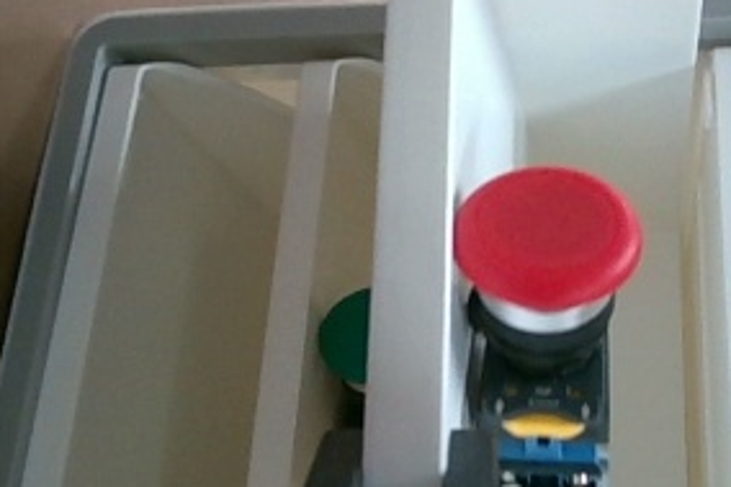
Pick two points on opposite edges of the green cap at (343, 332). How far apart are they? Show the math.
True size ≈ 2.7 cm
Endpoints: (343, 297), (343, 382)
Size in the image = 382 − 297 = 85 px
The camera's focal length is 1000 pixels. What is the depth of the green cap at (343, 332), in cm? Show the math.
Distance from the camera = focal length × true size ÷ size in the image = 1000 × 2.7 ÷ 85 = 31.8 cm
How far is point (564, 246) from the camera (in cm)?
17.0
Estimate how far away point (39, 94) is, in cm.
32.0
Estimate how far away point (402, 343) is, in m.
0.151
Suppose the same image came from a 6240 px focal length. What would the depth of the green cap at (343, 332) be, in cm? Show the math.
Distance from the camera = focal length × true size ÷ size in the image = 6240 × 2.7 ÷ 85 = 198.2 cm
